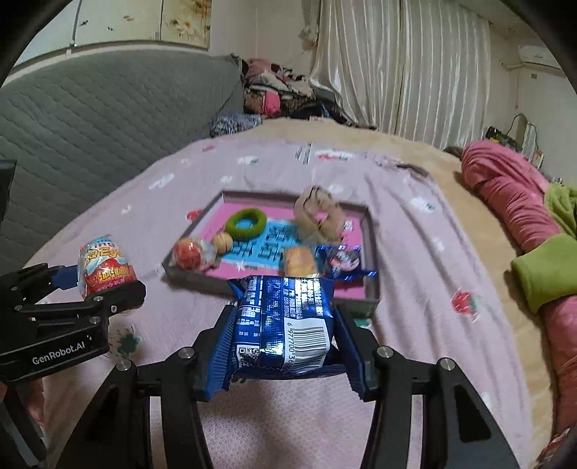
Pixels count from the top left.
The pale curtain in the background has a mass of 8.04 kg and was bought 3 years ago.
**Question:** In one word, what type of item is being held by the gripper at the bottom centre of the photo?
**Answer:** Packet

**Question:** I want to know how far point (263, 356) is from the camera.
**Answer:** 8.9 centimetres

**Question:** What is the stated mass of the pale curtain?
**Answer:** 8.04 kg

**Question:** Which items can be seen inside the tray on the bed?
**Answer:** The tray contains a green ring, a brown loop-shaped item, a shiny dark blue item and a few small red, yellow and brown items.

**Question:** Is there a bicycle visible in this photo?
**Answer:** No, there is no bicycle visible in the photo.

